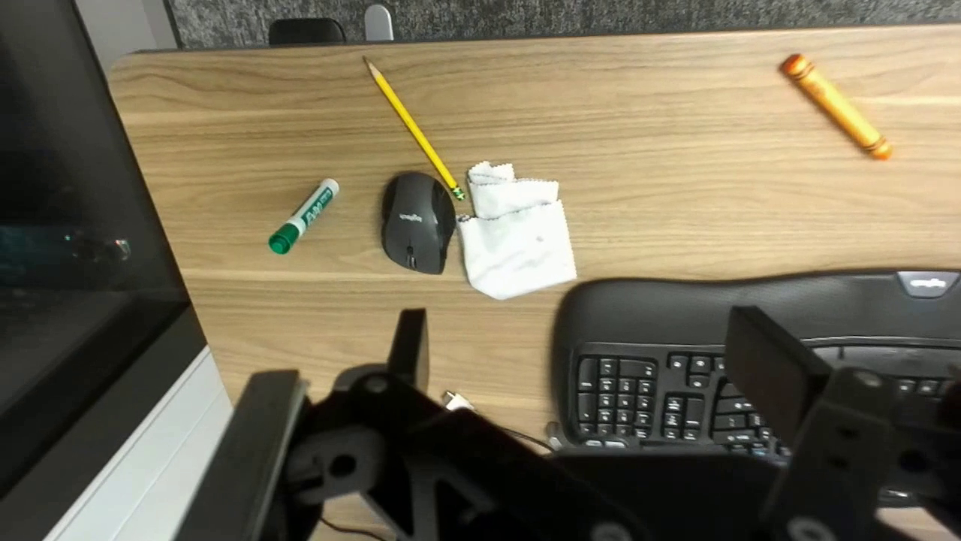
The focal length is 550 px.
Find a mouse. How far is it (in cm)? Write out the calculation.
Location: (411, 225)
Opposite edges: (413, 270), (423, 173)
Size in pixels = √((423 - 413)² + (270 - 173)²) = 98 px
Physical size ≈ 9.2 cm
Depth = focal length · physical size / size in pixels = 550 · 9.2 / 98 = 51.6 cm
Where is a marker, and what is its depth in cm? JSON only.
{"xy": [304, 216], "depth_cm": 45.7}
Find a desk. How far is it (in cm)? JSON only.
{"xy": [676, 166], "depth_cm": 46.9}
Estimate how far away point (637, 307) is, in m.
0.517
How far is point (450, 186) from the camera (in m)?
0.501
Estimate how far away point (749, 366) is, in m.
0.150
